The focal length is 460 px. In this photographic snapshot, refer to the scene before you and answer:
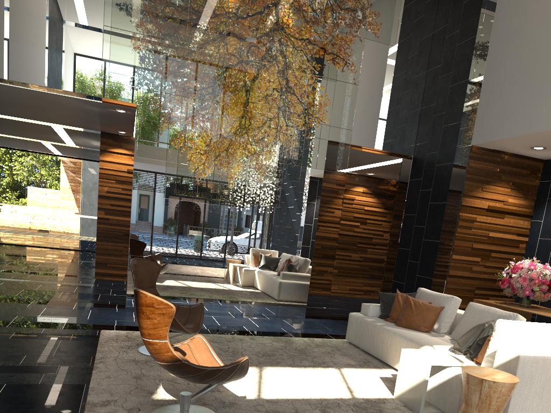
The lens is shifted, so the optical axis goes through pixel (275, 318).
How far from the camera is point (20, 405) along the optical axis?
3173 mm

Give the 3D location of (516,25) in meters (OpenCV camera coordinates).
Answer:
(2.94, -3.58, 5.67)

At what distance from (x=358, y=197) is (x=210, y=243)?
496 centimetres

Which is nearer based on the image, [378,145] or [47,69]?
[47,69]

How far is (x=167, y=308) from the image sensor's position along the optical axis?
2.76 metres

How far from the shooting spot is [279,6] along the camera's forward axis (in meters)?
5.62

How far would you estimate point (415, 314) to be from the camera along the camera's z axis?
532 centimetres

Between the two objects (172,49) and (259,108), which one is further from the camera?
(259,108)

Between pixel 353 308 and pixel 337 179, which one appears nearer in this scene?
pixel 353 308

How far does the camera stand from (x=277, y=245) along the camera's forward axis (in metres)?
7.21

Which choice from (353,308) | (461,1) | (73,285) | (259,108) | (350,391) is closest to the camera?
(350,391)

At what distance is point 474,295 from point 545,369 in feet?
11.4

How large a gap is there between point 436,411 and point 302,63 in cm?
456

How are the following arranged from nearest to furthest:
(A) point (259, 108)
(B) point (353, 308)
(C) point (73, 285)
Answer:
(A) point (259, 108) < (C) point (73, 285) < (B) point (353, 308)

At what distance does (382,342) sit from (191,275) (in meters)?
3.08

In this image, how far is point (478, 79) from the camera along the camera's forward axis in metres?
6.24

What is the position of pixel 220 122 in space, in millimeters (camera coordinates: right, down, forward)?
(-678, -2398, 5702)

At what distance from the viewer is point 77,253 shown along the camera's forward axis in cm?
1379

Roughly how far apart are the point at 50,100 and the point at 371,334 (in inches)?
218

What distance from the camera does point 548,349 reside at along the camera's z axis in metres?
3.72

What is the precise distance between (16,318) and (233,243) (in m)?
3.07

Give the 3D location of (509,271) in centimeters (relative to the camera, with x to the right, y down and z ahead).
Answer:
(308, -61, 610)

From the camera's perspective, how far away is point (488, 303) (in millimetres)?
6541
